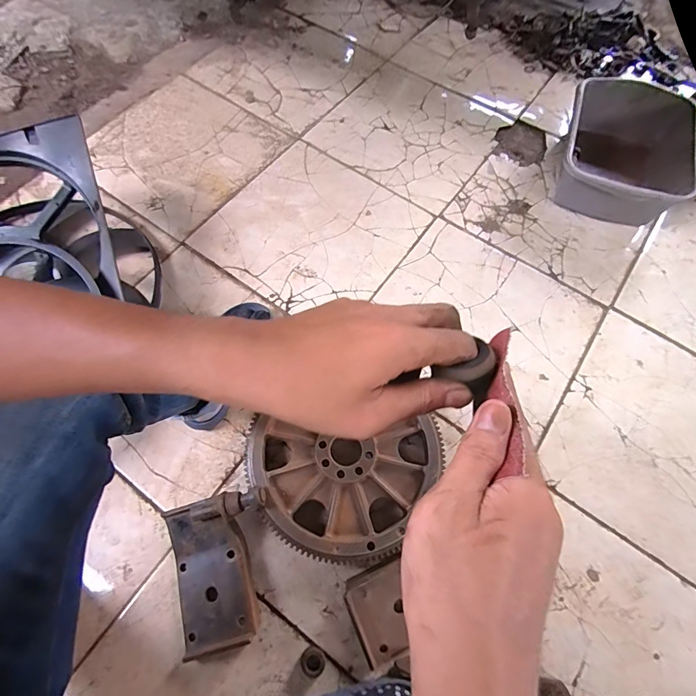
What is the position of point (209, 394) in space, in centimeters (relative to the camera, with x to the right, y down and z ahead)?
(-6.9, 2.3, 19.1)

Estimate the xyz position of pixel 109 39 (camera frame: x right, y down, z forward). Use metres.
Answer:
(-0.655, -0.842, 1.057)

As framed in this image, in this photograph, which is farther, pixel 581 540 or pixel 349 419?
pixel 581 540

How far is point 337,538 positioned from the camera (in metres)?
0.59

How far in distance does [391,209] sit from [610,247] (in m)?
0.49

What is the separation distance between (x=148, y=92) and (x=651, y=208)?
3.967 ft

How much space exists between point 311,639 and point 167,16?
5.228ft

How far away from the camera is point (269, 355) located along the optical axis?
0.614ft

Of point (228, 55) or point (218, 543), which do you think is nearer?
point (218, 543)

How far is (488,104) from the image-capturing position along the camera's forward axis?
3.522ft

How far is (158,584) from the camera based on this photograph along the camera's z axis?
1.915 ft

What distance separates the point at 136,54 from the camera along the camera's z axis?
3.472 ft

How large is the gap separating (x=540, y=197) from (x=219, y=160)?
2.520 feet

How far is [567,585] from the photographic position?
2.054ft

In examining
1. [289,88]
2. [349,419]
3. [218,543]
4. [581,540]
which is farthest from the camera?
[289,88]

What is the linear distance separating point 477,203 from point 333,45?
65.6 cm

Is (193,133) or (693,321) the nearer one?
(693,321)

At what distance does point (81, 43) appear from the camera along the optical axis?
106.0 cm

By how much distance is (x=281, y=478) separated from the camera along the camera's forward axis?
62.7 centimetres

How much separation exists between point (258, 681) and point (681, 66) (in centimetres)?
172.3

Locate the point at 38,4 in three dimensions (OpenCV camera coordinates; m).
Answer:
(-0.878, -0.969, 1.085)

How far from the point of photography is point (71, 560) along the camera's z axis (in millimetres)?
310

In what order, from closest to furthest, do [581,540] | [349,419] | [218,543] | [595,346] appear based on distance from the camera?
[349,419] < [218,543] < [581,540] < [595,346]
